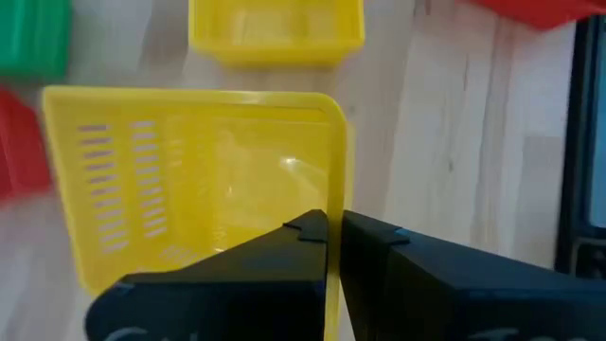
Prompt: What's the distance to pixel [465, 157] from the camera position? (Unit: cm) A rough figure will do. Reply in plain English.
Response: I'd say 34 cm.

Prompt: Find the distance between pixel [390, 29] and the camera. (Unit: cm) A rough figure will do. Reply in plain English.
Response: 35 cm, roughly.

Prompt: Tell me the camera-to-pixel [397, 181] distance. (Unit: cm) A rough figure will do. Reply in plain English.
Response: About 33 cm from the camera.

